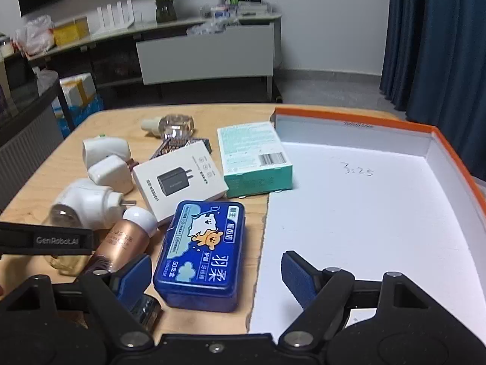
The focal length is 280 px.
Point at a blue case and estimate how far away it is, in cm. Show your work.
Pixel: (196, 271)
Edge pixels: (161, 251), (239, 258)
Span in the image = √((239 - 161)² + (258 - 251)²) = 78 px
Real span ≈ 5.4 cm
Distance = focal length · real span / span in the image = 280 · 5.4 / 78 = 19.4 cm
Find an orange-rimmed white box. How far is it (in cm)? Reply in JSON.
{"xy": [381, 196], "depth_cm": 26.4}
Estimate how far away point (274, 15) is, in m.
1.133
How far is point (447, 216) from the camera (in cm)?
22.7
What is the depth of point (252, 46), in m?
1.080
